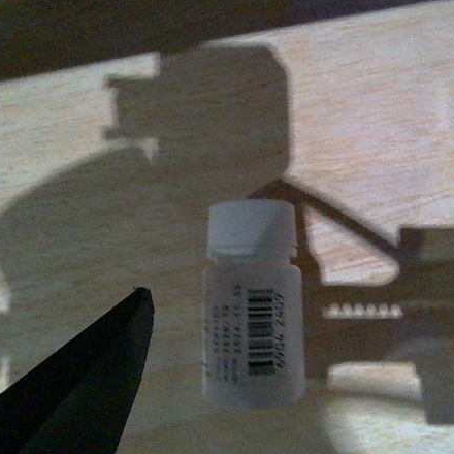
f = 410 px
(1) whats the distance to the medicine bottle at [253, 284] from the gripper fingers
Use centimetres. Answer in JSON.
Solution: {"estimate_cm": 1.8}
